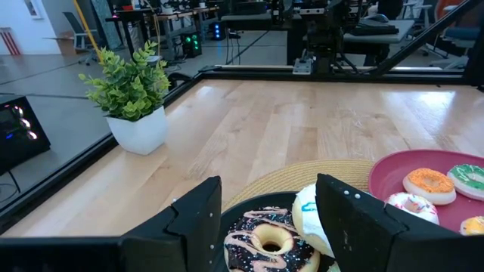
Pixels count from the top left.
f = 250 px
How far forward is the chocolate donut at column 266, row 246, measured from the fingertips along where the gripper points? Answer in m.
Around 0.084m to go.
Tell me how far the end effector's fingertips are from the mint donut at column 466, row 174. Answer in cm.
About 31.4cm straight-line.
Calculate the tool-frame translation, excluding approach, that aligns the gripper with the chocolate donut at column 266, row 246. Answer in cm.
The gripper should go 1.1cm to the right and 11.7cm down.
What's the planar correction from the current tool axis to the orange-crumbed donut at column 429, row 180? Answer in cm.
It's 20.5cm to the right and 8.6cm down.
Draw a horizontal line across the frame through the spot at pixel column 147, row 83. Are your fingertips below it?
Yes.
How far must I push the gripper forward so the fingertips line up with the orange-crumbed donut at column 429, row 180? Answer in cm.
That'd be 15.3cm.
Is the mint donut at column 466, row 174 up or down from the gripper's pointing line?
In the end effector's frame, pointing straight at the mint donut at column 466, row 174 requires the gripper to move down.
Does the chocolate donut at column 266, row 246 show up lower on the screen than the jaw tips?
Yes.
